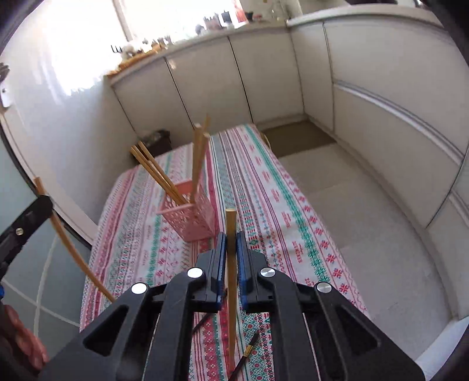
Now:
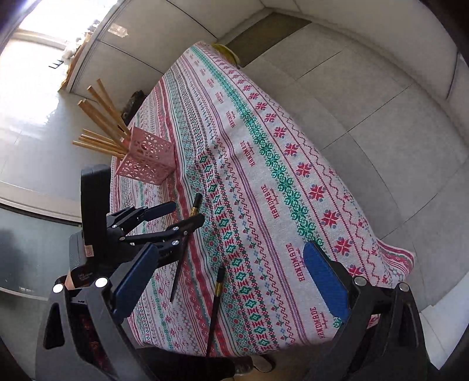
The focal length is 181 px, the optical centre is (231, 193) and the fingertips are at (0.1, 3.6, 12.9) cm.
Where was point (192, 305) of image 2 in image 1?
[204, 363]
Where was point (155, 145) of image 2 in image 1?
[207, 208]
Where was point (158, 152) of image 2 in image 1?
[208, 216]
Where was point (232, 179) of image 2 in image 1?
[279, 267]
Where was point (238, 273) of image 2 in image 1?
[271, 339]
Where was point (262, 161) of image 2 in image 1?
[308, 261]
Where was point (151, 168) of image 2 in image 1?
[193, 226]
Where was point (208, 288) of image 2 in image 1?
[234, 350]
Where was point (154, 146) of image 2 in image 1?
[206, 208]
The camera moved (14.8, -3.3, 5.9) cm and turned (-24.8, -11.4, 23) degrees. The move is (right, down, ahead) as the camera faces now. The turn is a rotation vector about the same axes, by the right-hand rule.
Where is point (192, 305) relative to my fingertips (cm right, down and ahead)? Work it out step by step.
In image 1: (204, 363)
Lens distortion: too large to triangulate
Depth by eye ≈ 23.8 cm
Right of the camera ≈ -6.1 cm
Down from the camera ≈ 17.4 cm
From the fingertips = (right, down, depth) - fingertips = (-6.1, 17.4, 23.8) - (0.1, 3.6, 12.9) = (-6.2, 13.8, 10.9) cm
Between the fingers? no
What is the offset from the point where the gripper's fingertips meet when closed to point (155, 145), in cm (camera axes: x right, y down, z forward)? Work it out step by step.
In image 1: (207, 208)
Lens distortion: too large to triangulate
Depth by eye ≈ 30.9 cm
Right of the camera ≈ -14.2 cm
Down from the camera ≈ -9.0 cm
From the fingertips = (right, down, depth) - fingertips = (-14.2, -9.0, 30.9) - (0.1, 3.6, 12.9) = (-14.3, -12.6, 18.0) cm
Between the fingers? no
